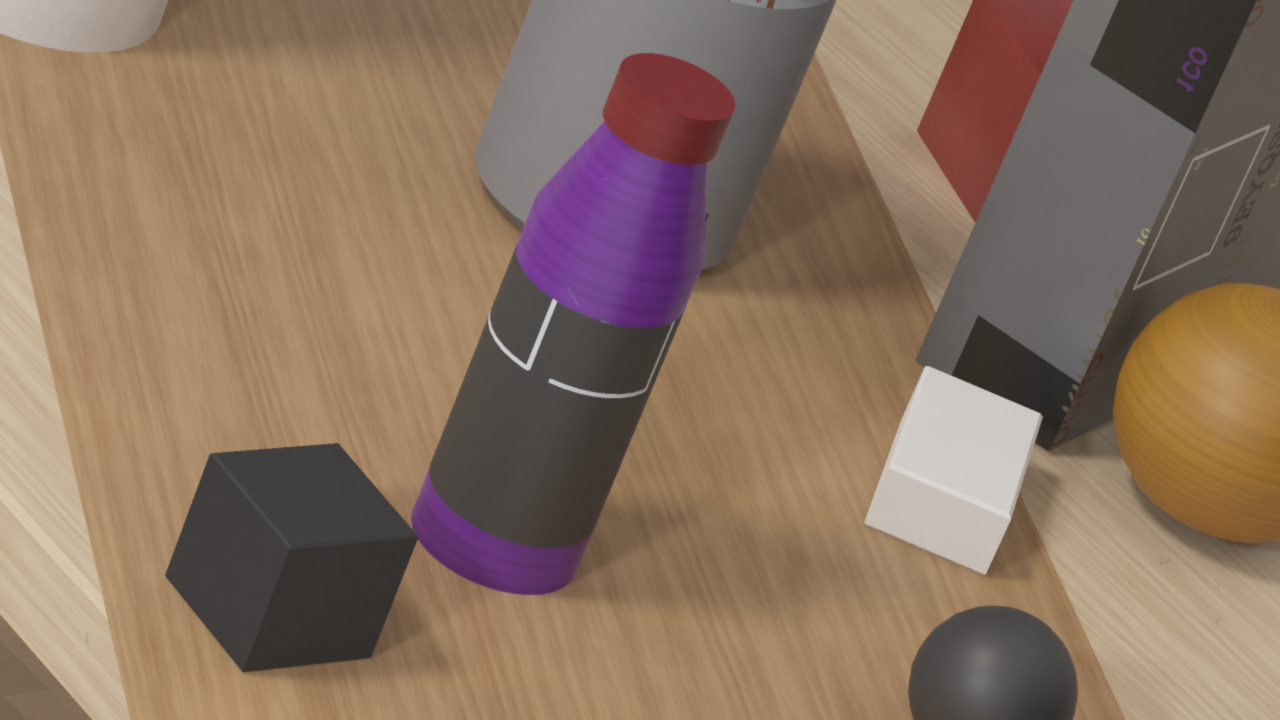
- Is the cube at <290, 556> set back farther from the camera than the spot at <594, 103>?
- No.
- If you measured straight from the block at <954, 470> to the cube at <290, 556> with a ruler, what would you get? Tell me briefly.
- Straight line: 0.24 m.
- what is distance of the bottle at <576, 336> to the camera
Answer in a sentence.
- The bottle at <576, 336> sits about 1.34 m away.
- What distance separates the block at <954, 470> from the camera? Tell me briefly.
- Around 1.47 m.
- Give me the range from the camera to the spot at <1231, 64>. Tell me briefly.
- Around 1.48 m.
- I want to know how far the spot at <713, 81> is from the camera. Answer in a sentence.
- Its depth is about 1.34 m.
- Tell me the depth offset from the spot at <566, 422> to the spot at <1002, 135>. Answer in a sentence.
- The gap is 0.28 m.
